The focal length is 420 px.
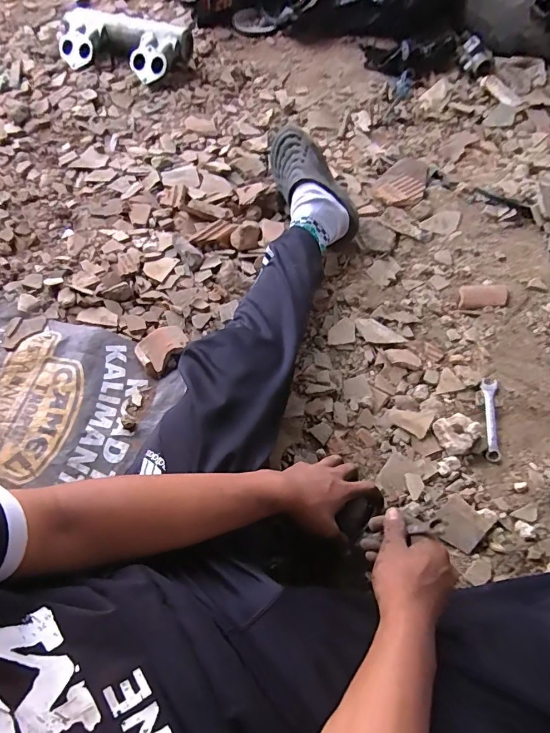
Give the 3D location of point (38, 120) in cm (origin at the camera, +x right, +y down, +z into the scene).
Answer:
(-61.6, -60.8, 111.2)

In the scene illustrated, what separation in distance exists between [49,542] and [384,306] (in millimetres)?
765

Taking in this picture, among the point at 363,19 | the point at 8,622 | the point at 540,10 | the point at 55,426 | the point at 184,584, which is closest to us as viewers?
the point at 8,622

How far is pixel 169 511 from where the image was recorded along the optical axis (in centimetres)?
38.8

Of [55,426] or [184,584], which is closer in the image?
[184,584]

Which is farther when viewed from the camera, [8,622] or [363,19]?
[363,19]

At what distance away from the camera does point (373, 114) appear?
1273 mm

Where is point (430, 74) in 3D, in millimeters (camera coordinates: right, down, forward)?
(387, -751, 1354)

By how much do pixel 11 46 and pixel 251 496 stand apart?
1537mm

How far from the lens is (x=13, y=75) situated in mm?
1198

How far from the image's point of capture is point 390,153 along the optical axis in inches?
46.98

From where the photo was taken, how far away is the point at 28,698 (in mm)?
217

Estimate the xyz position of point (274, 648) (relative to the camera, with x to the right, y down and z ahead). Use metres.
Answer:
(-0.002, 0.255, 0.348)

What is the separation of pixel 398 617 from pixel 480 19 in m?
1.551

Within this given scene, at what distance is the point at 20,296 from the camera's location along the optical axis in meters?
0.798

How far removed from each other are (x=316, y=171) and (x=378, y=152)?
316 mm

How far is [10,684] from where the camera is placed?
8.39 inches

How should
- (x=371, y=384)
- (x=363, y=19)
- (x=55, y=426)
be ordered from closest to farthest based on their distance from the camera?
1. (x=55, y=426)
2. (x=371, y=384)
3. (x=363, y=19)

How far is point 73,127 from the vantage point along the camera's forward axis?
1.114 metres

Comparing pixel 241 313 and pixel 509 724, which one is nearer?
pixel 509 724

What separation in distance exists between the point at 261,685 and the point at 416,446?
50.9cm

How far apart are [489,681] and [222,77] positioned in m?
1.429

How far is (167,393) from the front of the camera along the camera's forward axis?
727mm
